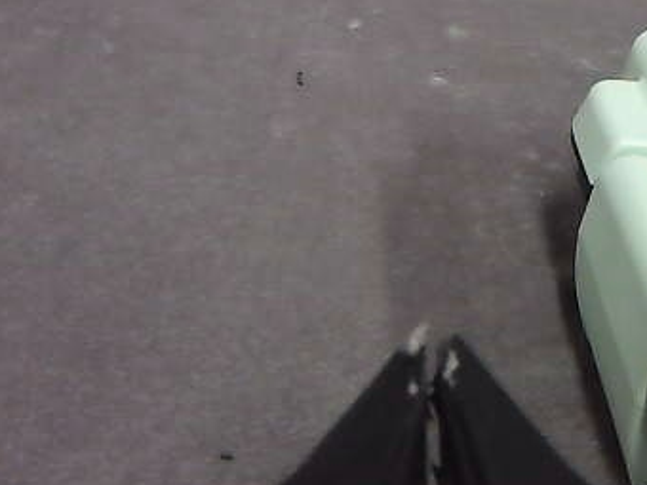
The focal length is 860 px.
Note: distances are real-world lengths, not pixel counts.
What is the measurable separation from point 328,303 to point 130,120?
0.501 ft

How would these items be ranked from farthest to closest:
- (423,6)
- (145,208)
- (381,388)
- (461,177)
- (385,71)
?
1. (423,6)
2. (385,71)
3. (461,177)
4. (145,208)
5. (381,388)

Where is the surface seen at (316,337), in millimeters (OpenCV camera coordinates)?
(-2, 33, 305)

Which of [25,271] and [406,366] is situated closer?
[406,366]

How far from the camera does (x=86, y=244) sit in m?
0.338

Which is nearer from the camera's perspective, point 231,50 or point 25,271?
point 25,271

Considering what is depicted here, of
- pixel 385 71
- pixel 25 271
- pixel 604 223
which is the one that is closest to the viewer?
pixel 604 223

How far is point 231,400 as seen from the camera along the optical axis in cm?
28.1

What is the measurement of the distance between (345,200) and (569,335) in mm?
113

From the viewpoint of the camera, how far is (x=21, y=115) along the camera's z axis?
1.344ft

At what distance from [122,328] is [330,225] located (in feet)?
0.304

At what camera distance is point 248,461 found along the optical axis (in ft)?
0.865

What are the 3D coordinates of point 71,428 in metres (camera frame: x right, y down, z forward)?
(-0.072, 0.054, 0.271)

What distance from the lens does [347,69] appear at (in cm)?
47.1

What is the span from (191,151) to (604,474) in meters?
0.225

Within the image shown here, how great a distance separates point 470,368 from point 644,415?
0.483ft

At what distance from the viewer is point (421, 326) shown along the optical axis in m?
0.311

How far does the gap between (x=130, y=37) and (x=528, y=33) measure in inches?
9.43

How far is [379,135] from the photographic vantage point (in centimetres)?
41.6

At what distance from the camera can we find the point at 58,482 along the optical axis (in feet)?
0.843

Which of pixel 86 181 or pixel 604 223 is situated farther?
pixel 86 181

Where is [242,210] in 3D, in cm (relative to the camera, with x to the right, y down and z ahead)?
(-3.3, -1.3, 36.0)

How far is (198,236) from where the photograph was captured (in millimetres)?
345
